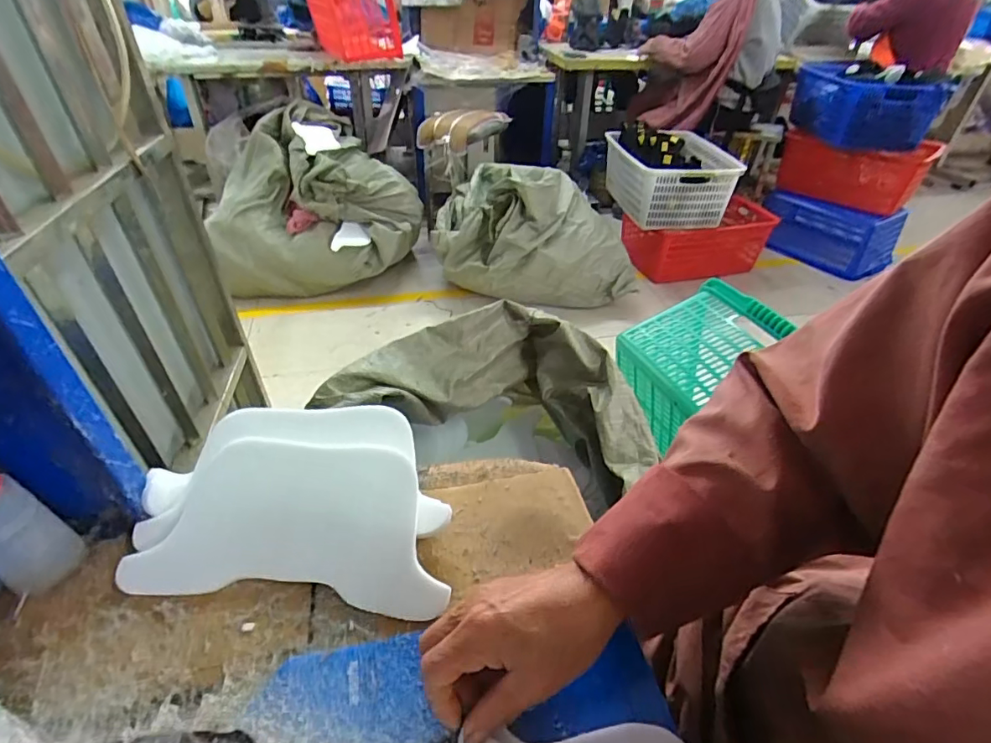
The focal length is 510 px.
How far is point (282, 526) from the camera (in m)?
0.430
